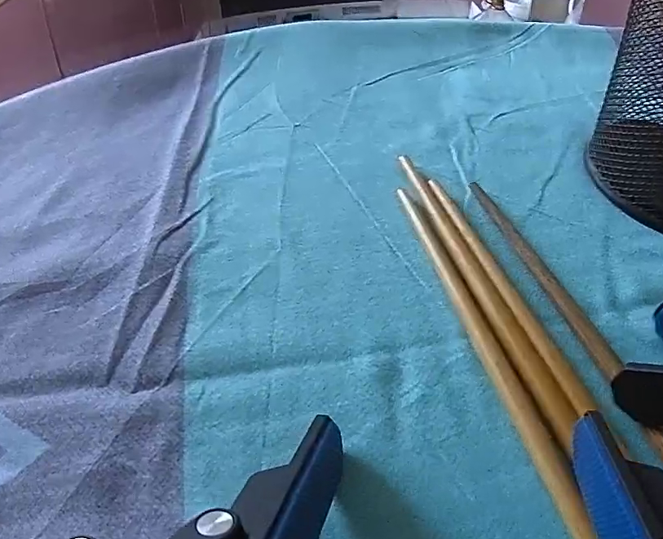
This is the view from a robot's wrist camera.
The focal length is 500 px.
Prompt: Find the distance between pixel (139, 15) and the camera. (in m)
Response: Pixel (139, 15) sits about 1.354m away.

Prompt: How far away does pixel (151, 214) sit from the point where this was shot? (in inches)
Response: I'd say 7.8in.

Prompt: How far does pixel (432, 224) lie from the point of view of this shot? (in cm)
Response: It's roughly 17.7cm from the lens.

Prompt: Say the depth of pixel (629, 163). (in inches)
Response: 6.6in, roughly.

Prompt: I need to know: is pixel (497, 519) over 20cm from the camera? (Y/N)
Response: N

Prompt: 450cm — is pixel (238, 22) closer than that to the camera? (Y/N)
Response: Y

